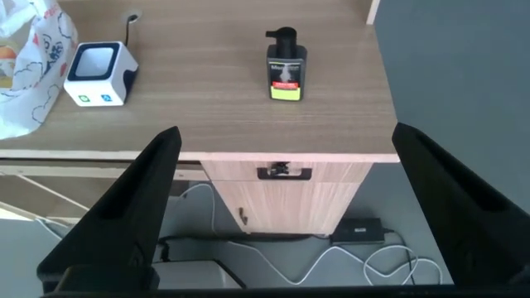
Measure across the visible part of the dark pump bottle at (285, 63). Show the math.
Actual size ≈ 6.0 cm
Opposite edges: (267, 64), (305, 63)
Size in pixels = √((305 − 267)² + (64 − 63)²) = 38 px
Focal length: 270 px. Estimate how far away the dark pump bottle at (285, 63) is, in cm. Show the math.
Depth = focal length × actual size ÷ size in pixels = 270 × 6.0 ÷ 38 = 42.6 cm
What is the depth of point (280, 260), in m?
1.033
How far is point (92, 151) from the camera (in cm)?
47.3
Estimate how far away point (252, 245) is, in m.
1.064
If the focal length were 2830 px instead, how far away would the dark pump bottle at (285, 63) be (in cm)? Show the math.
Depth = focal length × actual size ÷ size in pixels = 2830 × 6.0 ÷ 38 = 446.8 cm
